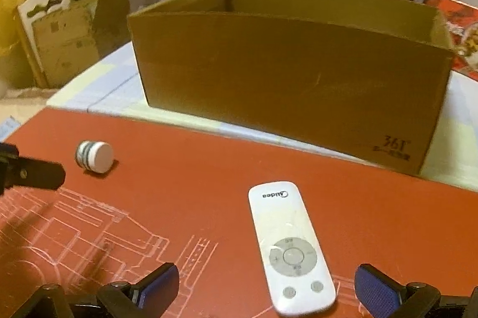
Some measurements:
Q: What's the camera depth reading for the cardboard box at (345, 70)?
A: 23.8 cm.
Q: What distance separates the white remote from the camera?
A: 19.1 cm.
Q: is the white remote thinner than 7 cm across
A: Yes.
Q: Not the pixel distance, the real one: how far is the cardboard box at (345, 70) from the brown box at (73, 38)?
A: 119.9 cm.
